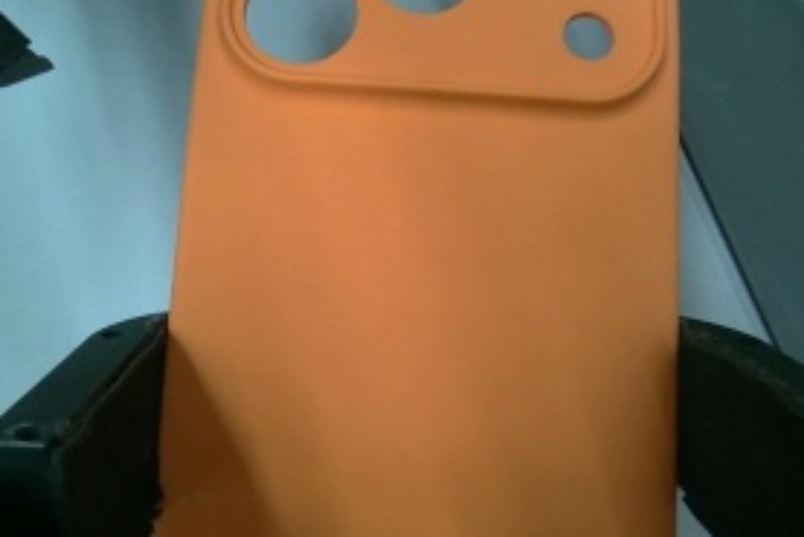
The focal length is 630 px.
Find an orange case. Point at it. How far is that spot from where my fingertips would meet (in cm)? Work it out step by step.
Where the fingertips would meet: pixel (402, 338), depth ≈ 11.2 cm
Orange case: pixel (419, 422), depth ≈ 7.9 cm
Forward = object depth − fingertip depth = 7.9 − 11.2 = -3.3 cm
Right of the fingertips ≈ 0.0 cm
Down from the fingertips ≈ 0.9 cm
Total distance = √(forward² + right² + down²) = √((-3.3)² + 0.0² + 0.9²) = 3.4 cm
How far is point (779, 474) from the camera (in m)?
0.07
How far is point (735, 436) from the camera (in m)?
0.07
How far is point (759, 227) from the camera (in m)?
0.14
